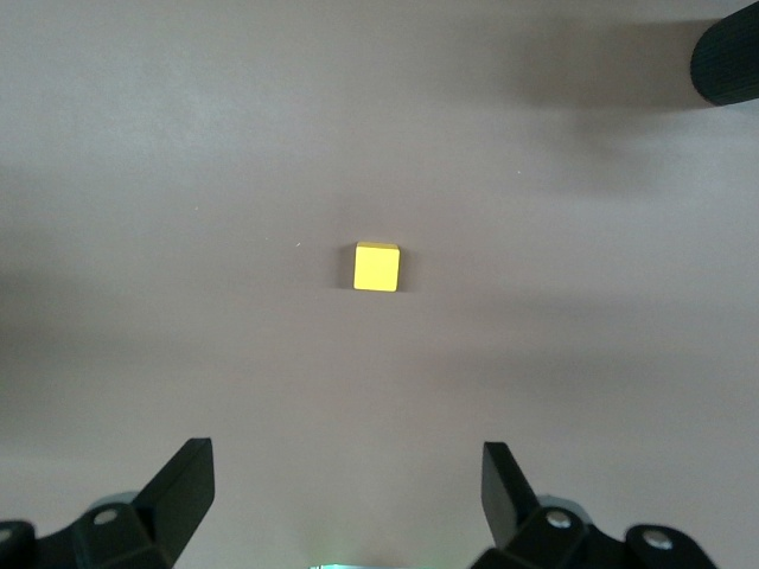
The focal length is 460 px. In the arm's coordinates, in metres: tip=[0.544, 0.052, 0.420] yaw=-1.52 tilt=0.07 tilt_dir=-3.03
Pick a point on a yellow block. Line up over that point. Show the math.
Yellow block: pixel (377, 260)
Going straight down, the gripper lands at: (368, 276)
Error right in the image ≈ 0.011 m
Error up in the image ≈ 0.020 m
Image right, in the arm's axes = (cos(yaw), sin(yaw)) = (cos(-1.52), sin(-1.52)) = (0.051, -0.999)
Image up, in the arm's axes = (-sin(yaw), cos(yaw)) = (0.999, 0.051)
Move = error right * image right + error up * image up = 0.011 * (0.051, -0.999) + 0.020 * (0.999, 0.051) = (0.021, -0.010) m
New position = tip + move = (0.544, 0.052) + (0.021, -0.010) = (0.565, 0.042) m
Length of the move = sqrt(0.021^2 + (-0.010)^2) = 0.023 m
Lined up before moving (within 0.02 m)? 0.023 >= 0.02, so no
